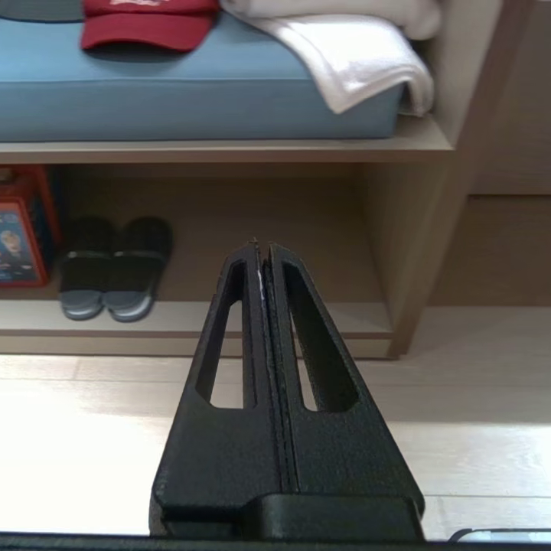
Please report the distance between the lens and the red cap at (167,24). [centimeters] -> 64.0 centimeters
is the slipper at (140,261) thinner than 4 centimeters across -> no
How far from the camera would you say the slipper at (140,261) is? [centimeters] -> 96.9 centimeters
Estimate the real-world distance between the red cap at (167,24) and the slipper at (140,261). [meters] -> 0.449 meters
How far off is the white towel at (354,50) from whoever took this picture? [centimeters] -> 60.0 centimeters
